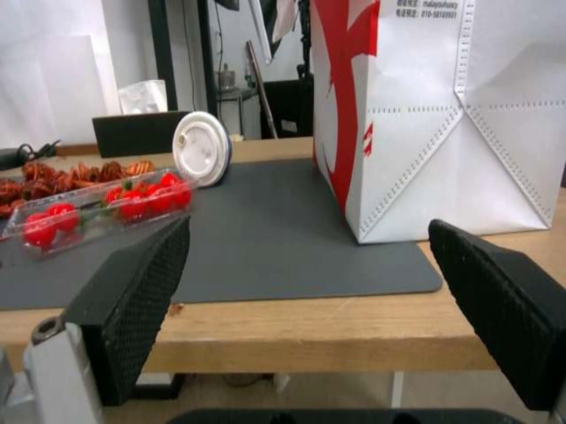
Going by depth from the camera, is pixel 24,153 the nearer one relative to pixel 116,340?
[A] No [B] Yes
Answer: A
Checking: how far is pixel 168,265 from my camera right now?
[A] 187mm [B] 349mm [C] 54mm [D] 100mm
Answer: D
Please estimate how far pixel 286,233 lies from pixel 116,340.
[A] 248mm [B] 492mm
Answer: A
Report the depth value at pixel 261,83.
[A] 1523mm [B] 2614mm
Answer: B
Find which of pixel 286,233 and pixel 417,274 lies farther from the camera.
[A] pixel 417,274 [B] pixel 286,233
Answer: B
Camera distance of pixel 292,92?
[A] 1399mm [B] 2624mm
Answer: B
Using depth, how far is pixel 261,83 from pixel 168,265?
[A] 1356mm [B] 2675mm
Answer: B
